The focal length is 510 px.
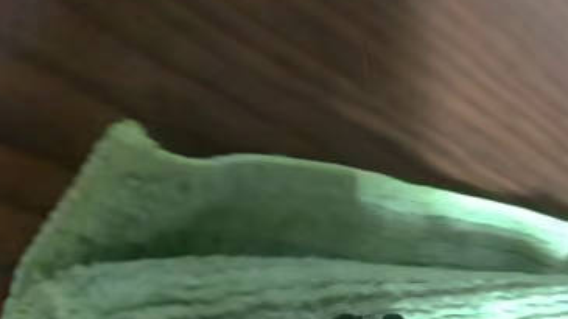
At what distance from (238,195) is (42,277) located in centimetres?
3.6

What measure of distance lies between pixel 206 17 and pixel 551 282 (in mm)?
125

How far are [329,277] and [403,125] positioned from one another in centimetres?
4.8

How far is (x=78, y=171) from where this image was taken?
9.5 cm

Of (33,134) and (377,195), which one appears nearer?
(33,134)

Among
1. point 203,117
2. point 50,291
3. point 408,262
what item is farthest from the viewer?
point 408,262

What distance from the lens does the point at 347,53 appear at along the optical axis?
0.12 meters

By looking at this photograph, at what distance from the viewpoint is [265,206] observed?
107 mm

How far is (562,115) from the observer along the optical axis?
171 mm

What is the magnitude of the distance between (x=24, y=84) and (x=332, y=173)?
0.06 metres

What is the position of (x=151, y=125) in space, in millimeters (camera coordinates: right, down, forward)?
(-24, -6, 99)

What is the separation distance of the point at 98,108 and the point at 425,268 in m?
0.08

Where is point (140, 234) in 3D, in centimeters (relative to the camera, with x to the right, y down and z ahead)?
(-2.5, 1.4, 9.7)

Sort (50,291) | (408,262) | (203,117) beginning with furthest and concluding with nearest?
(408,262)
(203,117)
(50,291)

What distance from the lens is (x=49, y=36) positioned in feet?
0.29

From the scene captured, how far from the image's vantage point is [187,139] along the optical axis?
4.06 inches

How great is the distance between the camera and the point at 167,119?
10.0cm

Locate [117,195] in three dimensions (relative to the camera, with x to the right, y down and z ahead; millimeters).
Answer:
(-29, 6, 94)

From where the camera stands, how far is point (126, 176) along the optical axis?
95 mm

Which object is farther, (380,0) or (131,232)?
(380,0)

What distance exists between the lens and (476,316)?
123mm

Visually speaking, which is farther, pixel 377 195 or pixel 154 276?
pixel 377 195
